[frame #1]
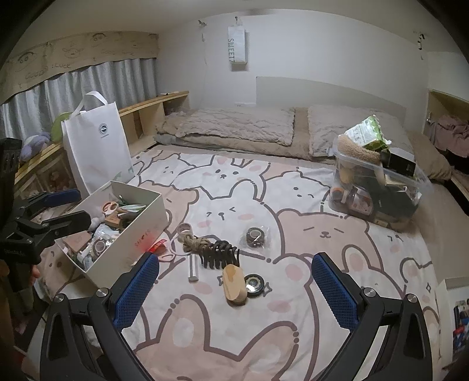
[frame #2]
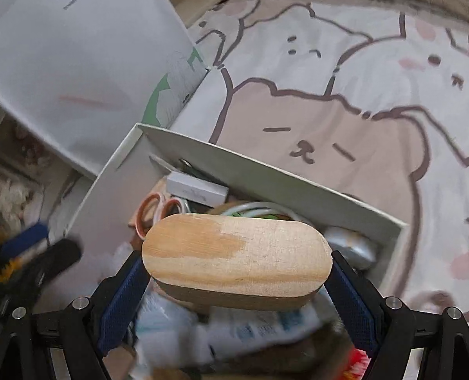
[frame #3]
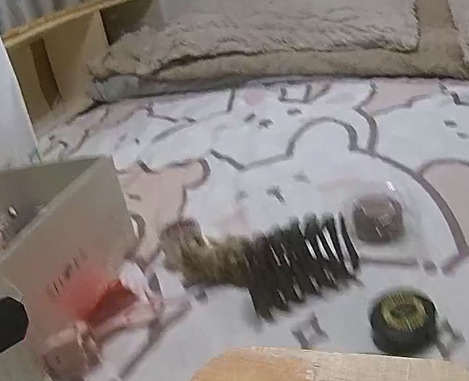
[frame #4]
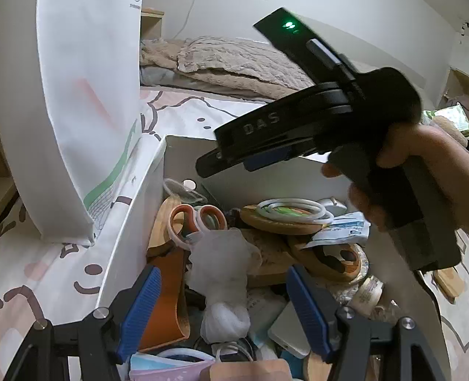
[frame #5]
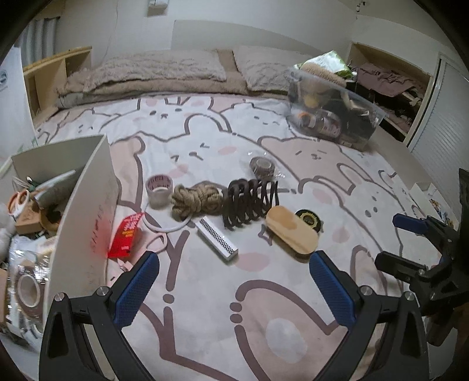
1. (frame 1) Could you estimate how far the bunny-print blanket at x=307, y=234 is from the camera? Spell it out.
Forty-eight centimetres
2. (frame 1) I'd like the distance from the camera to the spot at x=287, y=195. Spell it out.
Sixty-two centimetres
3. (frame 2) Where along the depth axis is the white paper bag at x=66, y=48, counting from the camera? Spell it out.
Nineteen centimetres
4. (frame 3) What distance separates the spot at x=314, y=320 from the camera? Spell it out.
Twenty-nine centimetres
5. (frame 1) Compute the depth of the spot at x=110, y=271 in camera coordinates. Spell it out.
Thirty-two centimetres
